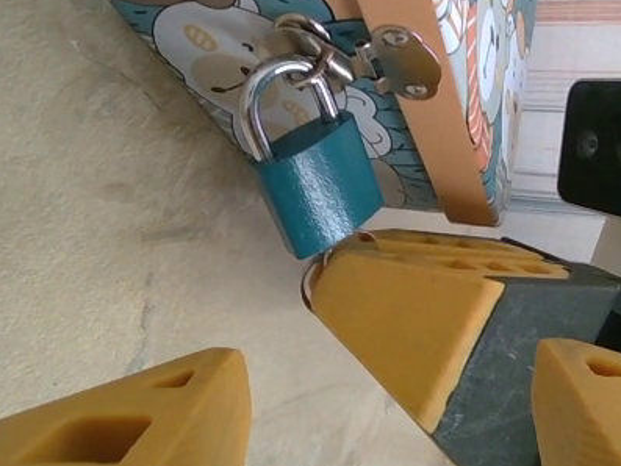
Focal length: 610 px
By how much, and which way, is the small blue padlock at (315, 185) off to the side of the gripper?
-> 0.6in left.
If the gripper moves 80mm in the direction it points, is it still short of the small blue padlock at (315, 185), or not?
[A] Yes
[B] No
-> B
